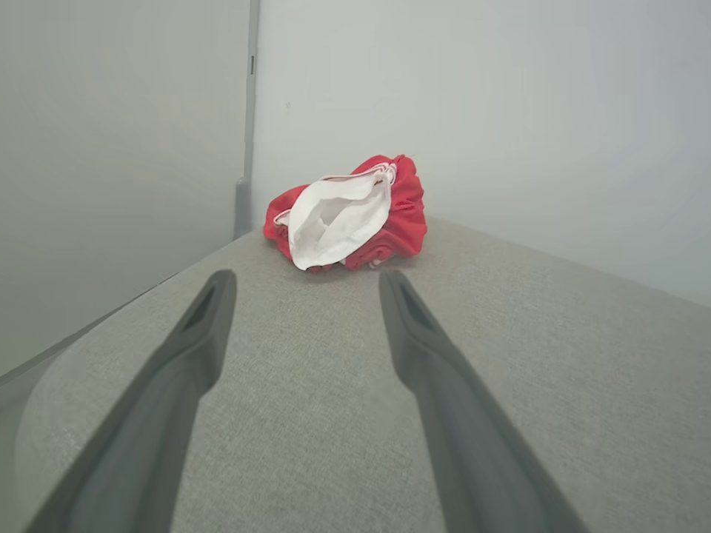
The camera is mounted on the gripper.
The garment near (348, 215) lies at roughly 36 centimetres from the camera.
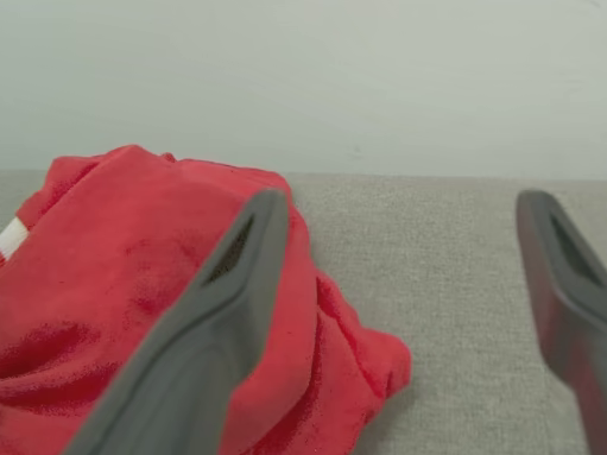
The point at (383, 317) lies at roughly 28 centimetres from the camera.
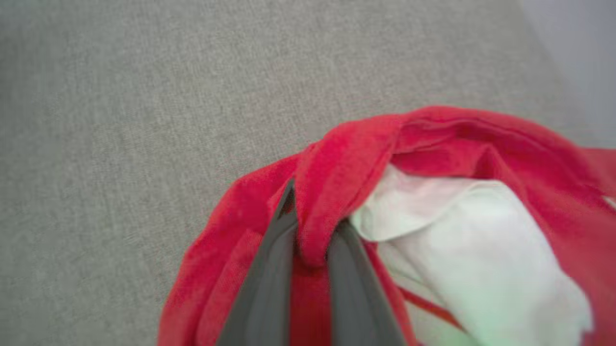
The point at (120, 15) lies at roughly 13 centimetres from the camera.
